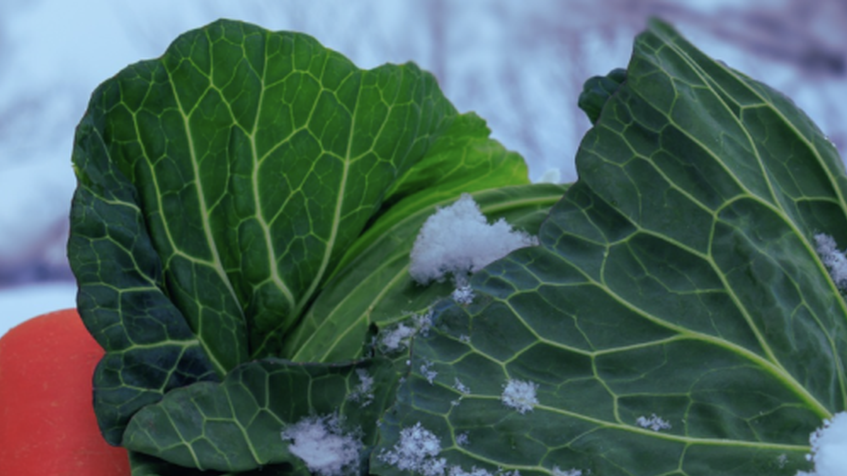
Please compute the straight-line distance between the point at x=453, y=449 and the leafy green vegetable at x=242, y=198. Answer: 4.1 inches
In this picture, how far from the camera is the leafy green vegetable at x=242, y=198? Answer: 13.4 inches
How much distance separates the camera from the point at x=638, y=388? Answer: 10.6 inches
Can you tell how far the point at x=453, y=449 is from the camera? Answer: 10.6 inches
